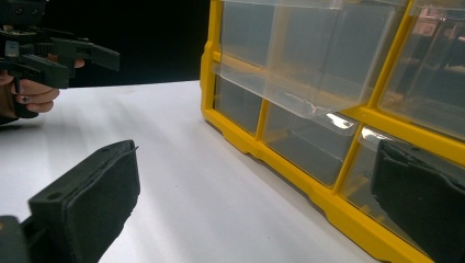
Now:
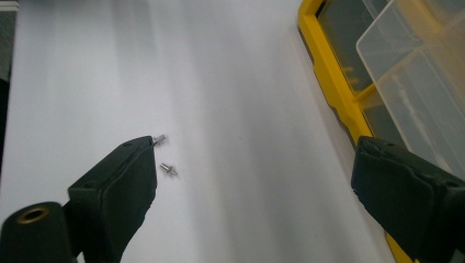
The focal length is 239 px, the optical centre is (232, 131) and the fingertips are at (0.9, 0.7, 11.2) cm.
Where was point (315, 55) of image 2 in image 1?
[221, 128]
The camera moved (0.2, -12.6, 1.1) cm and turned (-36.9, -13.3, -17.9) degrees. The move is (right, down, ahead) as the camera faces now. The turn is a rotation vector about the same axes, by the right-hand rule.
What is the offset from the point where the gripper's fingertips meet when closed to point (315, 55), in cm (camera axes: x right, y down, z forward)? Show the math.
Match in image 1: (221, 128)
Lens distortion: small
With the camera's turn undone = (221, 128) rotated by (36.9, 13.3, 17.9) degrees = (314, -47)
Shift in y = -47 - 55 = -102 px
Pixels from centre = -47 - 131 = -178 px
Depth = (focal length * move down - pixels from centre * move ahead) / shift = (239 * (-12.6) - (-178) * 1.1) / (-102) = (-3011.4 - (-195.8)) / (-102) = -2815.6 / (-102) = 27.6 cm
Right of the camera = (x - centre x) * depth / focal length = (315 - 232) * 27.6 / 239 = 9.6 cm
Down from the camera = (y - centre y) * depth / focal length = (55 - 131) * 27.6 / 239 = -8.8 cm
Offset = (right, down, depth) - fingertips = (9.6, -8.8, 27.6) - (0.9, 0.7, 11.2) = (8.7, -9.5, 16.4) cm
If I closed now, would that point be between the fingertips? no
